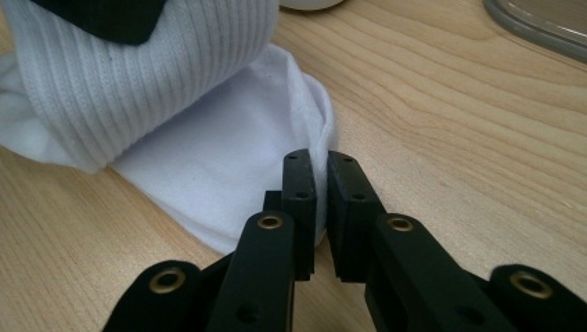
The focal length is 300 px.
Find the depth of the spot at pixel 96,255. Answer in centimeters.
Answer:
11.6 centimeters.
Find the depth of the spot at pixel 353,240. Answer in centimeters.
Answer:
7.5 centimeters.
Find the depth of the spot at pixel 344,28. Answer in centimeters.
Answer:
16.1 centimeters.
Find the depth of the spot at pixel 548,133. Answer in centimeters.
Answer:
12.2 centimeters.
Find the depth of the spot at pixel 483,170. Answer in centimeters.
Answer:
11.7 centimeters.
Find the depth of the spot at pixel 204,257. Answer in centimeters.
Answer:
9.5 centimeters.
